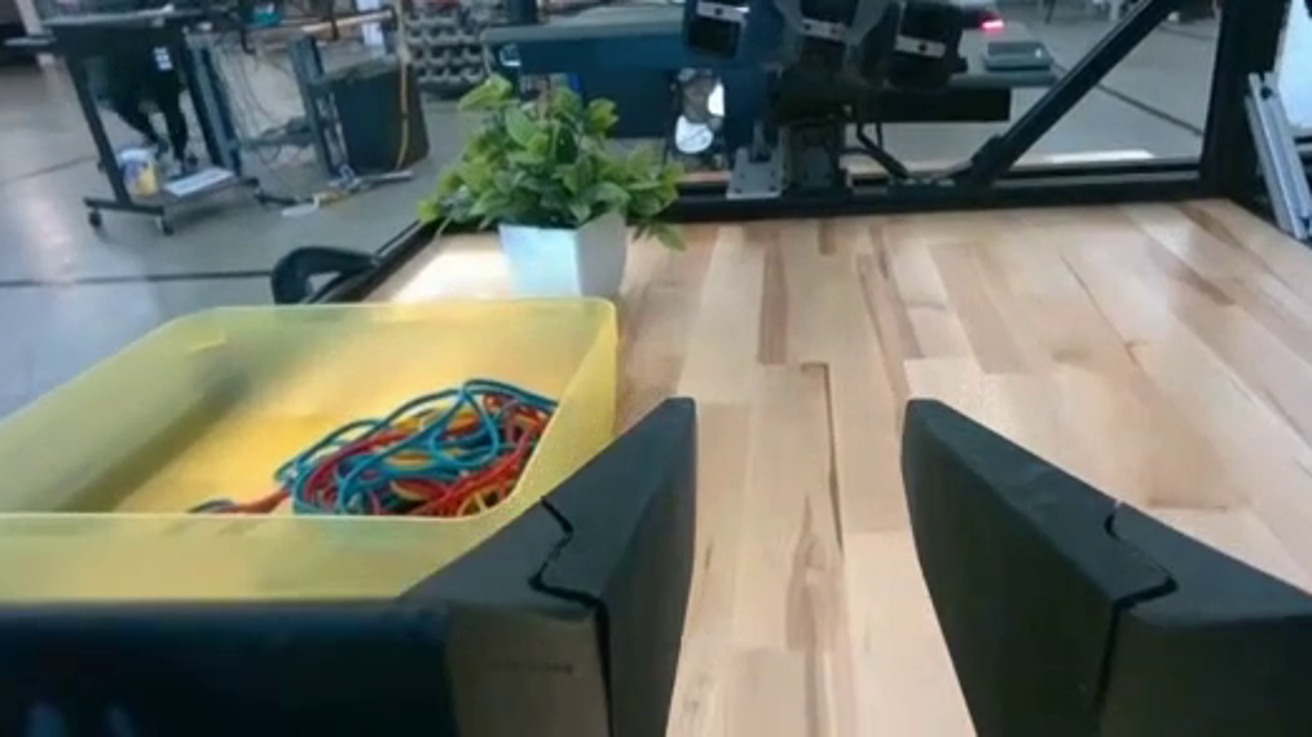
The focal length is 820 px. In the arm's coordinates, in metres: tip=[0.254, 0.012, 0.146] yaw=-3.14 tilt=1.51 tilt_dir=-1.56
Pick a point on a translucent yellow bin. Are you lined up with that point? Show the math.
Translucent yellow bin: pixel (71, 461)
Going straight down, the gripper lands: below the image
Error right in the image ≈ -0.287 m
Error up in the image ≈ 0.178 m
Image right, in the arm's axes = (cos(yaw), sin(yaw)) = (cos(-3.14), sin(-3.14)) = (-1.000, -0.002)
Image up, in the arm's axes = (-sin(yaw), cos(yaw)) = (0.002, -1.000)
Move = error right × image right + error up × image up = -0.287 × (-1.000, -0.002) + 0.178 × (0.002, -1.000) = (0.287, -0.177) m
Target = tip + move = (0.254, 0.012) + (0.287, -0.177) = (0.541, -0.165) m
Length of the move = √(0.287² + (-0.177)²) = 0.337 m
Lined up (within 0.02 m)? 0.337 ≥ 0.02, so no
